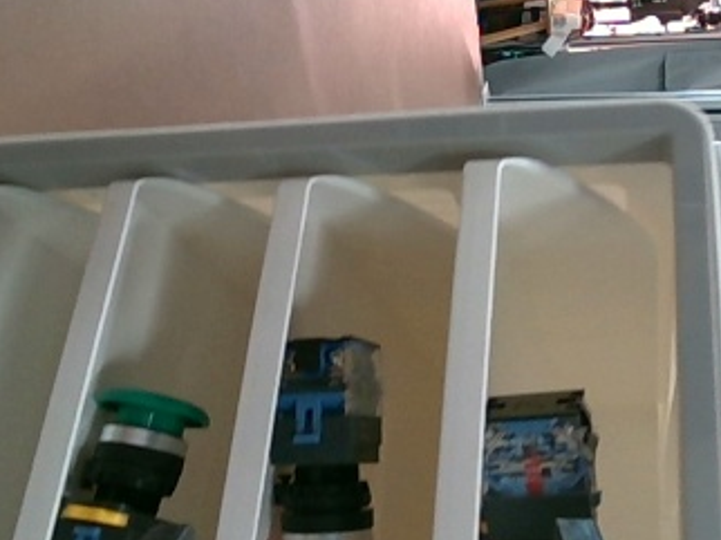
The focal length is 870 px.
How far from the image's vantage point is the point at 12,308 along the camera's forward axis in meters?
0.343

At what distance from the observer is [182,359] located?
1.100 feet

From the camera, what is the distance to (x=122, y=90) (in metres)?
0.470

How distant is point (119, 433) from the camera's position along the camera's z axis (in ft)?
0.950

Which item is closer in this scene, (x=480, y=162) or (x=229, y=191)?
(x=480, y=162)

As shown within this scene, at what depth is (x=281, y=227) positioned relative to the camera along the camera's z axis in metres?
0.290

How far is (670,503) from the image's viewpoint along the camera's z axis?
232mm

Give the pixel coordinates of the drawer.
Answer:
[583, 337]

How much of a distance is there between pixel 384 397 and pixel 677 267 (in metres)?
0.112

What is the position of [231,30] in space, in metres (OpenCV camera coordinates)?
(-0.087, -0.162, 0.590)

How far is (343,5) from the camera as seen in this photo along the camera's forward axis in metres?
0.809

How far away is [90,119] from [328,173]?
0.195 metres

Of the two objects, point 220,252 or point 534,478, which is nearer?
point 534,478

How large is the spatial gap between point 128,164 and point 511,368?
0.505 ft

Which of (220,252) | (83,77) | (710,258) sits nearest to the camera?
(710,258)

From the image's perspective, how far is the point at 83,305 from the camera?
0.300 m

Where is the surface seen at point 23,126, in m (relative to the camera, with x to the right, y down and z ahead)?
(-0.150, -0.064, 0.398)

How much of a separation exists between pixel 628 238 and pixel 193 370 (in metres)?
0.167
